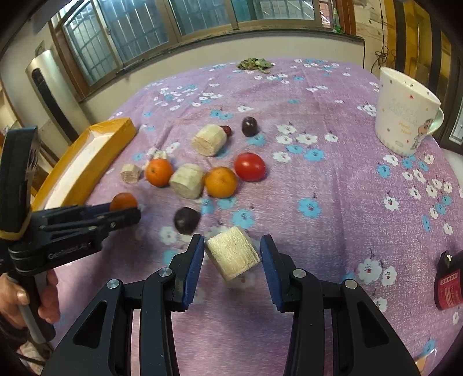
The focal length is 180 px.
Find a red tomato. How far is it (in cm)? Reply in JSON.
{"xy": [249, 166], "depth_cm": 17.3}
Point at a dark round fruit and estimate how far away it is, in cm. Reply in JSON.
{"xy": [187, 218], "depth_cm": 15.8}
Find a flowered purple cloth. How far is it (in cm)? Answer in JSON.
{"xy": [351, 209], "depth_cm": 14.1}
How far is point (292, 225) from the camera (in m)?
0.149
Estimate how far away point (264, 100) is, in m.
0.293
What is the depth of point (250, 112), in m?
0.271
